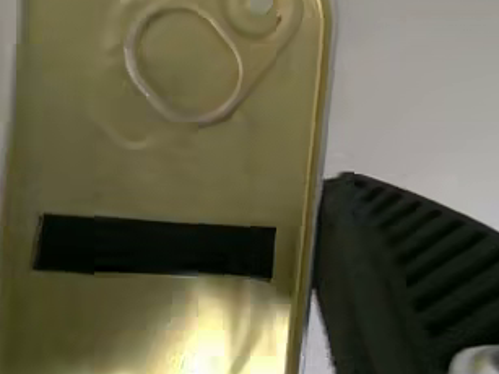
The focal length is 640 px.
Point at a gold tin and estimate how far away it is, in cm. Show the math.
Position in the image: (156, 179)
Opposite edges: (1, 180), (315, 211)
Apparent size = sqrt((315 - 1)^2 + (211 - 180)^2) = 316 px
Actual size ≈ 5.6 cm
Distance = focal length * actual size / apparent size = 640 * 5.6 / 316 = 11.3 cm
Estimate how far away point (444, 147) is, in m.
0.164
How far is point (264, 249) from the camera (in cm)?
11.3
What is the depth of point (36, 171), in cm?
11.2
